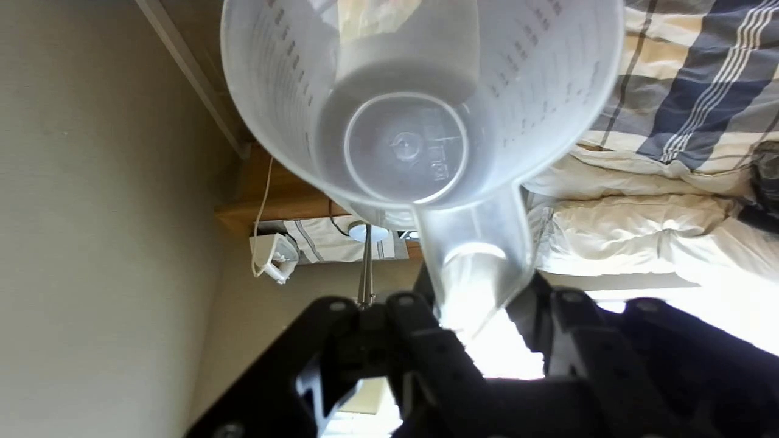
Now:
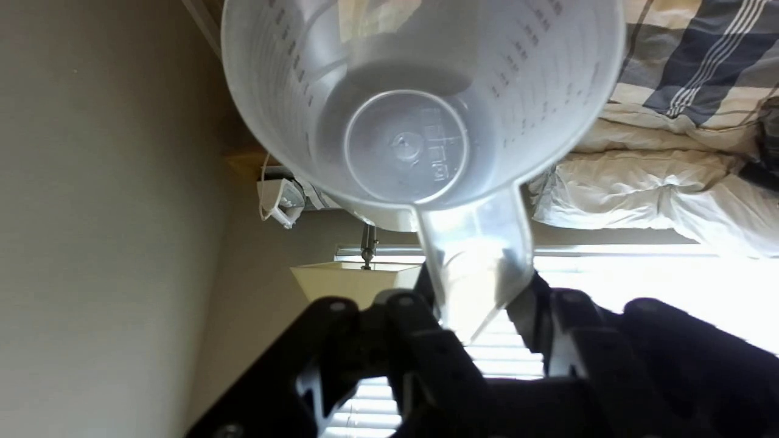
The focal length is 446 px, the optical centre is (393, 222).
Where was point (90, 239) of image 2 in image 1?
[74, 305]
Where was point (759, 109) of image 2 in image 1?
[752, 153]
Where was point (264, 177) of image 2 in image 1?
[257, 233]
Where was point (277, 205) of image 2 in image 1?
[270, 261]
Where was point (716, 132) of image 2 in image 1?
[710, 176]
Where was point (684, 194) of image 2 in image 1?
[684, 238]
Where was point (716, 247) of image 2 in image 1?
[719, 288]
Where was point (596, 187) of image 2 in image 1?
[595, 233]
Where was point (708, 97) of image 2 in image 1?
[700, 142]
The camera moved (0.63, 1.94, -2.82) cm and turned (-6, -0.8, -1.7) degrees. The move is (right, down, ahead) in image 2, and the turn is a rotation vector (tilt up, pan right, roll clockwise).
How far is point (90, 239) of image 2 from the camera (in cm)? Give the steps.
In image 1: (74, 305)
Lens distortion: small
Without the rotation = (74, 305) rotated by (6, 0.8, 1.7) degrees = (86, 248)
Disparity in y = 248 − 239 = 9 px, too small to triangulate
Estimated depth ≈ 108.5 cm
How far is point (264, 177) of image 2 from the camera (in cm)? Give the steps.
In image 1: (257, 233)
Lens distortion: small
Without the rotation = (257, 233) rotated by (6, 0.8, 1.7) degrees = (264, 182)
Disparity in y = 182 − 177 = 5 px, too small to triangulate
Estimated depth ≈ 143.4 cm
